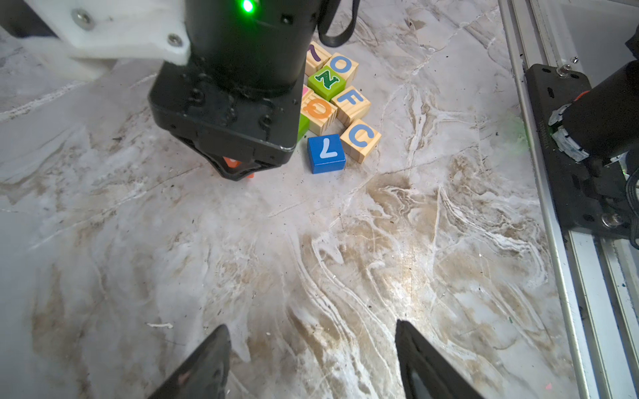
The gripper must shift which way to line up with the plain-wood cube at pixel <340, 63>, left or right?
Looks like right.

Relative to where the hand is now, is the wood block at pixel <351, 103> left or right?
Right!

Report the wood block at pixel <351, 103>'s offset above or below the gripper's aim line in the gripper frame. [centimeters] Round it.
The wood block at pixel <351, 103> is 7 centimeters up.

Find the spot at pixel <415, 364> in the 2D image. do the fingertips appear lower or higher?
The fingertips are higher in the 2D image.

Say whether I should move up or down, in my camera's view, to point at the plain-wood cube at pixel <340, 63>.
Go up to aim at the plain-wood cube at pixel <340, 63>.

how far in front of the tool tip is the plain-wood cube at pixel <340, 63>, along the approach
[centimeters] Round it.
22 centimeters forward.

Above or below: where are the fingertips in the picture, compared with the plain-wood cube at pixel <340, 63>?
The fingertips appear below the plain-wood cube at pixel <340, 63> in the picture.

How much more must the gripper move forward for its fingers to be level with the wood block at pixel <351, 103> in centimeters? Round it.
18 centimeters from the fingertips.

